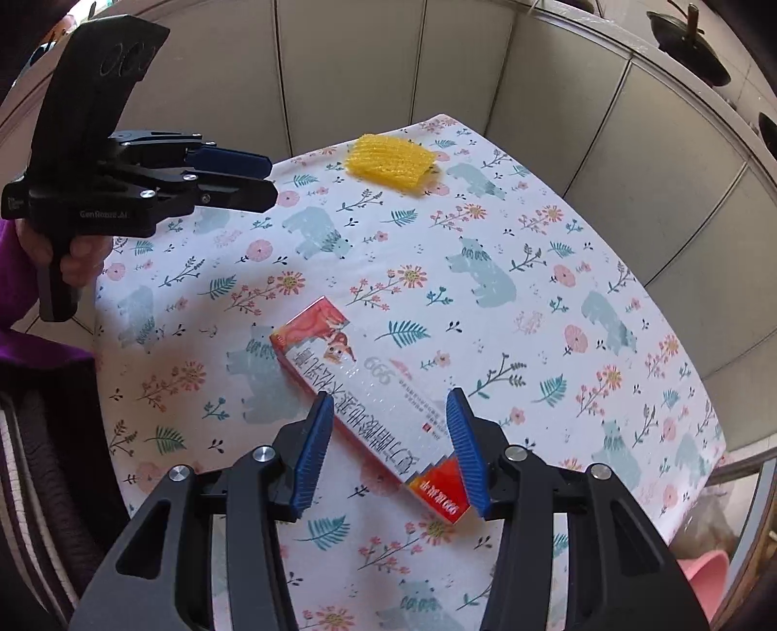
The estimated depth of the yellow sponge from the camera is 24.7 centimeters.
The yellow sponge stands 2.0 centimeters high.
